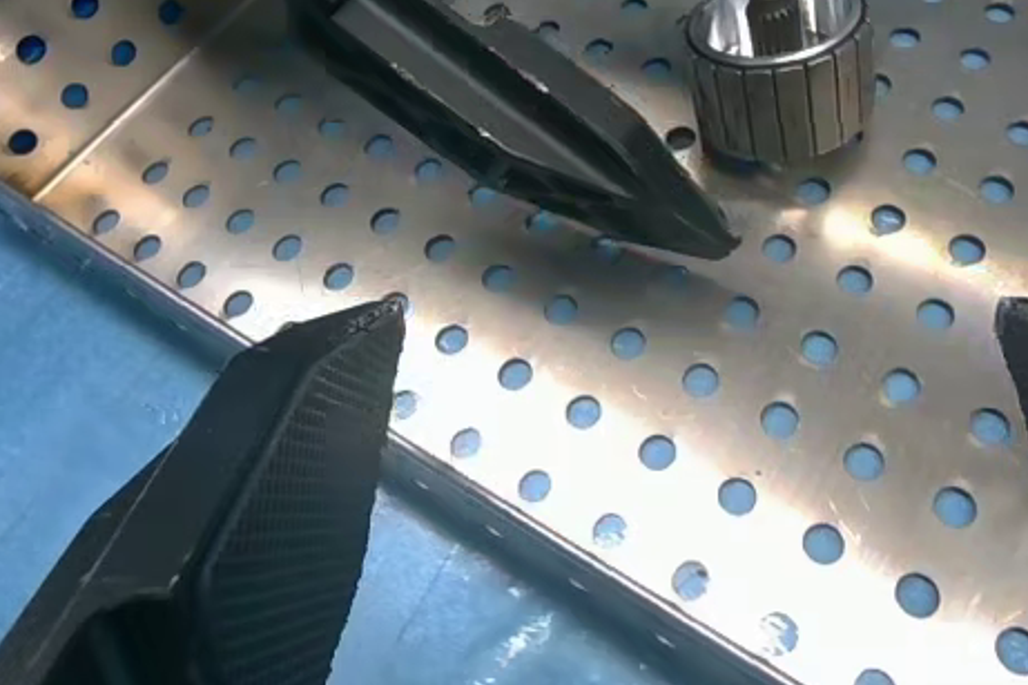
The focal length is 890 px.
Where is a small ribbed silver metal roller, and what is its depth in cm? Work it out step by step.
Pixel: (781, 41)
Opposite edges: (694, 78), (871, 59)
Size in the image = sqrt((871 - 694)^2 + (78 - 59)^2) = 178 px
True size: about 3.4 cm
Distance = focal length * true size / size in the image = 890 * 3.4 / 178 = 17.0 cm
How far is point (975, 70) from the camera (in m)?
0.195
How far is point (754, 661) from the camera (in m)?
0.133
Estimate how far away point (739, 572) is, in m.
0.144
